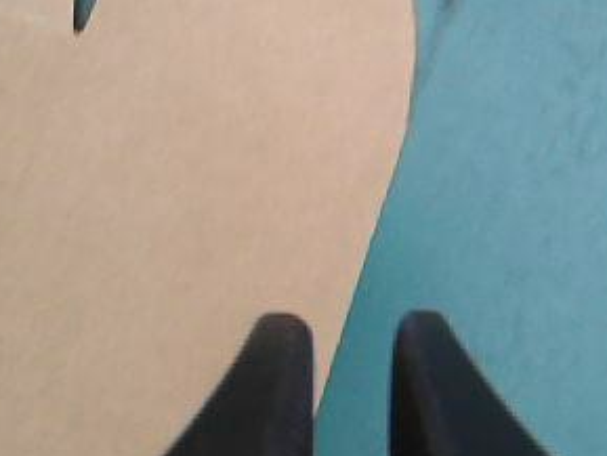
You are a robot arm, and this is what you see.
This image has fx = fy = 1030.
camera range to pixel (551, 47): 31 cm
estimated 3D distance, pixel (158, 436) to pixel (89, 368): 3 cm
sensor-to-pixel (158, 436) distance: 30 cm
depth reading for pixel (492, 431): 9 cm
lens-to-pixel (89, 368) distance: 30 cm
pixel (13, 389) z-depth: 30 cm
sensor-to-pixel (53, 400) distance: 30 cm
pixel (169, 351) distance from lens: 30 cm
